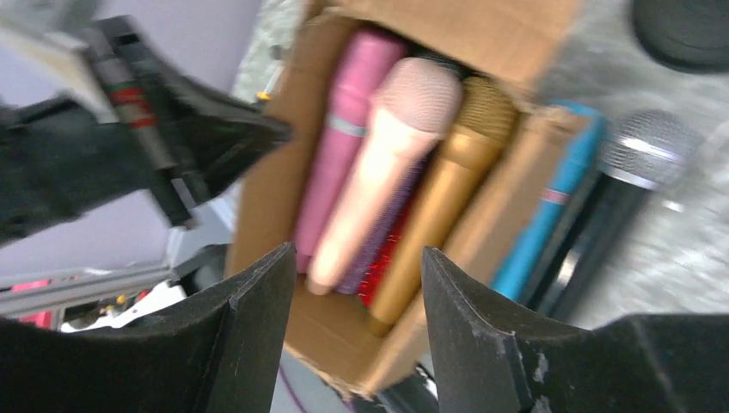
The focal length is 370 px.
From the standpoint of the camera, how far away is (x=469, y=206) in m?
0.27

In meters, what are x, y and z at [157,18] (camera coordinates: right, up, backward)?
(-0.264, 0.230, -0.456)

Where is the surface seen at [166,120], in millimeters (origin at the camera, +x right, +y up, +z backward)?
(-103, 42, -186)

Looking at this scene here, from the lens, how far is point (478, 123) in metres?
0.23

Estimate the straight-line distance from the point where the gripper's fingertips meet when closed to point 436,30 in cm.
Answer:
12.4

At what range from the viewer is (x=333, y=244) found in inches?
12.40

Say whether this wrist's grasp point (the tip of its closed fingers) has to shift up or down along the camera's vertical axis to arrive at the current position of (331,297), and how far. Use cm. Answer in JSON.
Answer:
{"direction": "down", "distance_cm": 6.9}

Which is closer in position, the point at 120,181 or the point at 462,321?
the point at 462,321

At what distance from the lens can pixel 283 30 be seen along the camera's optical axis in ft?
1.59

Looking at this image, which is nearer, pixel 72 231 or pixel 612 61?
pixel 612 61

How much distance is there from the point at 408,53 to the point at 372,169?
0.08 m

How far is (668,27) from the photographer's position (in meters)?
0.24

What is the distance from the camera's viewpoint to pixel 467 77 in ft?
0.78

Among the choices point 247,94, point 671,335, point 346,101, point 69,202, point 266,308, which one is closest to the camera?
point 671,335

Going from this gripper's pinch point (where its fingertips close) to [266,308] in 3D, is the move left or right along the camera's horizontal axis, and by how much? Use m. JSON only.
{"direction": "left", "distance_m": 0.024}

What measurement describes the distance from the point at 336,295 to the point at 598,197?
9.38 inches

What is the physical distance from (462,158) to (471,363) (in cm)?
19.1

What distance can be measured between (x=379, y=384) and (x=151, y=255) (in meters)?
0.60

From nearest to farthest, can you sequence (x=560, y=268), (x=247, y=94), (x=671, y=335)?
(x=671, y=335), (x=560, y=268), (x=247, y=94)

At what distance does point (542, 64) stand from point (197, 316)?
18.6 cm

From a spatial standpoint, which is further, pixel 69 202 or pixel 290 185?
pixel 290 185

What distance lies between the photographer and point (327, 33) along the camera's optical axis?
9.56 inches

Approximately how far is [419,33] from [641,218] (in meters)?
0.21

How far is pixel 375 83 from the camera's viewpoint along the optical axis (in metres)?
0.25

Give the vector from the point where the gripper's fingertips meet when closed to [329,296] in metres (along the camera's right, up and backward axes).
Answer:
(-0.034, -0.068, -0.206)

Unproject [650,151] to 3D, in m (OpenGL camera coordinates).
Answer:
(0.198, 0.038, -0.261)

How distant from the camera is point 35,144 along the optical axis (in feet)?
0.56
